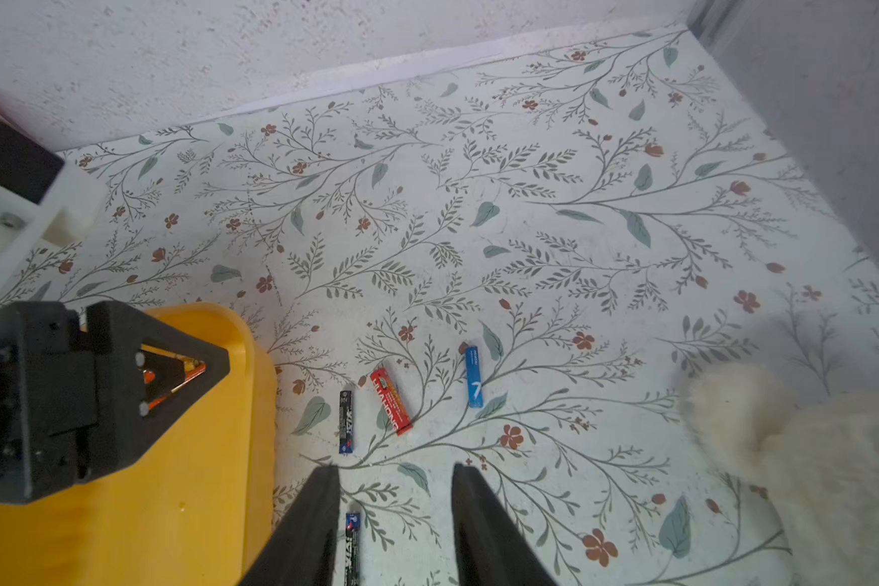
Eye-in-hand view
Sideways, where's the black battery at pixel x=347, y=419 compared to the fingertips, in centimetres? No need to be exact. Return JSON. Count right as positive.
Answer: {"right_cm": -4}
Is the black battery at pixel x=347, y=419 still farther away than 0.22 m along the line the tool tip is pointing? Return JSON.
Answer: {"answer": false}
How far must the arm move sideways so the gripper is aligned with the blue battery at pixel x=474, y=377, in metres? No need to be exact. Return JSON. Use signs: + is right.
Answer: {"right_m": 0.06}
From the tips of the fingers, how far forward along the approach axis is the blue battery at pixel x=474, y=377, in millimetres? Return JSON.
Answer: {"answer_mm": 139}
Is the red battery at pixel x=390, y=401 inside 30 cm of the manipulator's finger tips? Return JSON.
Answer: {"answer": true}
